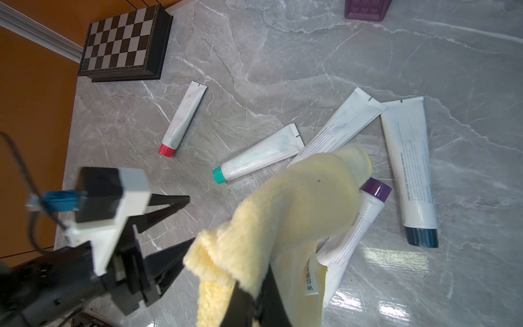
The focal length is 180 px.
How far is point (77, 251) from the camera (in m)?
0.179
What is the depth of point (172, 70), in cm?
44.3
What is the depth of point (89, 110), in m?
0.575
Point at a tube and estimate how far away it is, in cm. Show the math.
Pixel: (282, 144)
Edges: (218, 183), (299, 135)
Span in pixels = sqrt((299 - 218)**2 + (183 - 135)**2) = 94 px
Actual span ~ 15.9 cm
Depth = focal length * actual span / span in pixels = 180 * 15.9 / 94 = 30.4 cm
